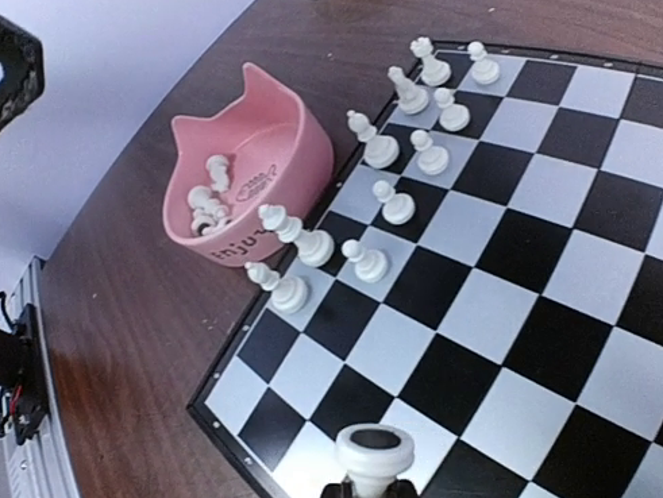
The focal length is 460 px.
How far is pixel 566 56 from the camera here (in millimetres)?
211

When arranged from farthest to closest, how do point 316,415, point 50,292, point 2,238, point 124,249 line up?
point 2,238
point 50,292
point 124,249
point 316,415

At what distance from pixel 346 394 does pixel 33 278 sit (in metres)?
0.573

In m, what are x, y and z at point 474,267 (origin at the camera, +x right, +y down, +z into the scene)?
(0.060, 0.008, 0.187)

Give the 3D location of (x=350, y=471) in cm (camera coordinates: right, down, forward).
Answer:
(0.3, 4.3, 8.1)

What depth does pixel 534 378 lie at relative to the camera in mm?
151

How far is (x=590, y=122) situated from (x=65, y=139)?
61.2cm

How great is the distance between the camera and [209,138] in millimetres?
344

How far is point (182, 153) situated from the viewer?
0.337 m

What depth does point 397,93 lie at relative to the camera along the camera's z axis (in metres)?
0.269

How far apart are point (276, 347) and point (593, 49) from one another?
248 mm

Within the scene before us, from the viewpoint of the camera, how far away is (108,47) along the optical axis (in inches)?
20.63

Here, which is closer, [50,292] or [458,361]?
[458,361]

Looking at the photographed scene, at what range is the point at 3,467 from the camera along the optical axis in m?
0.389

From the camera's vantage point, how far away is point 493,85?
0.753 ft

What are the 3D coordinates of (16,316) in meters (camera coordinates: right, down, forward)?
(-0.446, 0.092, 0.540)

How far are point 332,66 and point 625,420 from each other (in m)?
0.330

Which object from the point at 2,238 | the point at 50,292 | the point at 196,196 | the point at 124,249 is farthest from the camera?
the point at 2,238

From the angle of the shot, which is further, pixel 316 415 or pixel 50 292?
pixel 50 292

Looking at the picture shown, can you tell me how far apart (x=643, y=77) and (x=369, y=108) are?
18.0cm

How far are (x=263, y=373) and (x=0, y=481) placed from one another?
42.8 cm

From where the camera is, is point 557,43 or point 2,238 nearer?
point 557,43

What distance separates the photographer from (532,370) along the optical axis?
15.3 cm
